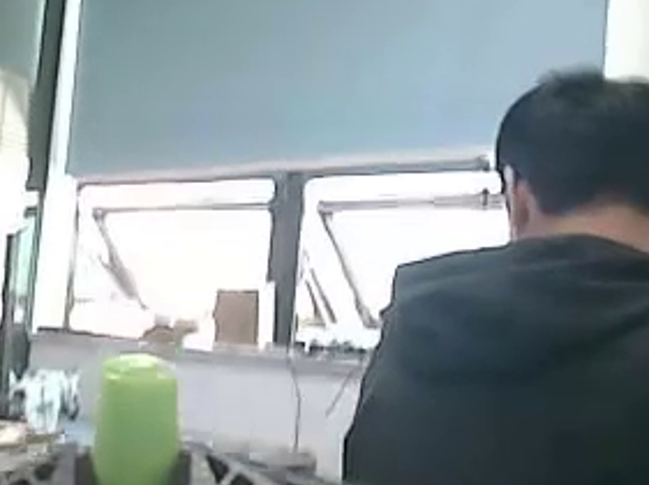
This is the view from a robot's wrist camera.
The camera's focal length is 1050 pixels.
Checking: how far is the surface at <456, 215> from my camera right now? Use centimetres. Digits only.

250.6

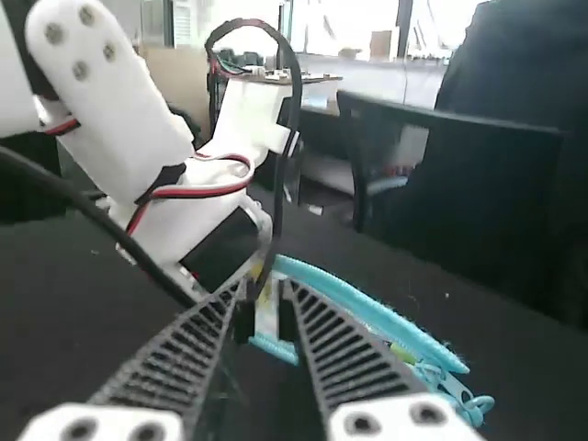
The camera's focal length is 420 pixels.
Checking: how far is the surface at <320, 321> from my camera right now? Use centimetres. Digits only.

10.8

